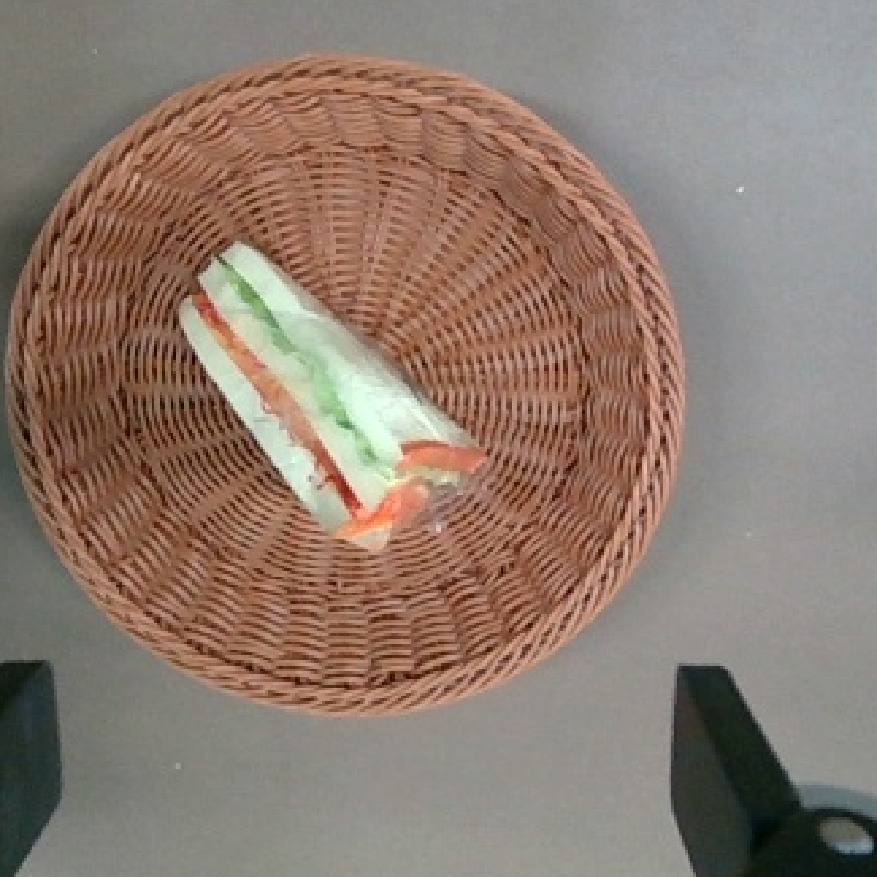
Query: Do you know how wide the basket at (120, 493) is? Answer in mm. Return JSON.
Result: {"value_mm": 295}
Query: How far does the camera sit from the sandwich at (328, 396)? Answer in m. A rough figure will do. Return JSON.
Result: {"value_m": 0.42}
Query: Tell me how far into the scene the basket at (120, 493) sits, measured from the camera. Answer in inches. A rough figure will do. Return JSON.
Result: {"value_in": 19}
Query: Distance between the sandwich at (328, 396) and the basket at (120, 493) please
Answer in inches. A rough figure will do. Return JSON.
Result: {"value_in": 5}
